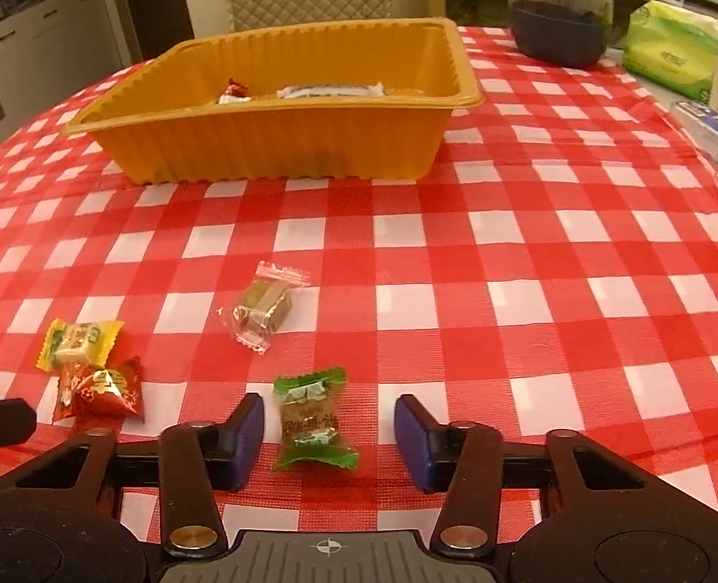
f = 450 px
Which is further off, the point at (x=447, y=256) or the point at (x=345, y=576)? Reply in plain English.
Answer: I'd go with the point at (x=447, y=256).
Which is further off, the point at (x=4, y=7) or the point at (x=652, y=39)? Reply in plain English.
Answer: I'd go with the point at (x=4, y=7).
Which is further off, the point at (x=623, y=240) or the point at (x=24, y=143)? Reply in plain English.
Answer: I'd go with the point at (x=24, y=143).
Quick one: depth of the point at (x=26, y=324) in inches? Reply in plain English.
Answer: I'd estimate 9 inches.
How far does the point at (x=26, y=324) sit from the point at (x=623, y=240) in inches? Reply in plain English.
Answer: They're about 14 inches apart.
